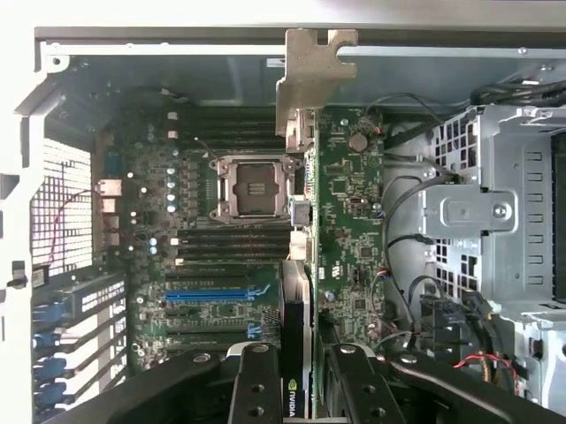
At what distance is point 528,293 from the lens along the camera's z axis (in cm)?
31.5

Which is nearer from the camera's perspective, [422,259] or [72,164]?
[72,164]

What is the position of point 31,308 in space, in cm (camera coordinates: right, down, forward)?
(-17.1, 6.3, 23.4)

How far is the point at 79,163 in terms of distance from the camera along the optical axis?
0.323 meters

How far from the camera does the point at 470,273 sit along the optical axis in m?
0.331

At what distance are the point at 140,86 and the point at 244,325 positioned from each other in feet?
0.875

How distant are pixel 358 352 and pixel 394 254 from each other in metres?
0.316

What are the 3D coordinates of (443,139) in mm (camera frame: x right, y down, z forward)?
(178, -85, 381)

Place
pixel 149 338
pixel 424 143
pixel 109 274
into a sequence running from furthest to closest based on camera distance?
pixel 424 143, pixel 149 338, pixel 109 274

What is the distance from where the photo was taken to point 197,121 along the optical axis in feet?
1.249

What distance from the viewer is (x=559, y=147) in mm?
313

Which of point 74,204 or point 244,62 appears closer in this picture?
point 244,62

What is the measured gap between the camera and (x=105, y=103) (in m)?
0.319

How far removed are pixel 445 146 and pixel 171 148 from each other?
30.0 centimetres

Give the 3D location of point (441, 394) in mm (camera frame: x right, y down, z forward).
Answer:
(40, 45, 87)

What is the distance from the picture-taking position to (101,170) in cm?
36.0

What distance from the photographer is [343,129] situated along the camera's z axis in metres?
0.390

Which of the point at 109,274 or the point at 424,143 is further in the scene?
the point at 424,143

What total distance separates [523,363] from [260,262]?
0.868 feet

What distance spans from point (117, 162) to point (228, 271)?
0.170m

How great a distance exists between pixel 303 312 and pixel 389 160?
0.314 metres

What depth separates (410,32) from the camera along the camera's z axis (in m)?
0.244

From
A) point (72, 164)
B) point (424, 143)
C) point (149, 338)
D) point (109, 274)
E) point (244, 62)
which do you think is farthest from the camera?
point (424, 143)
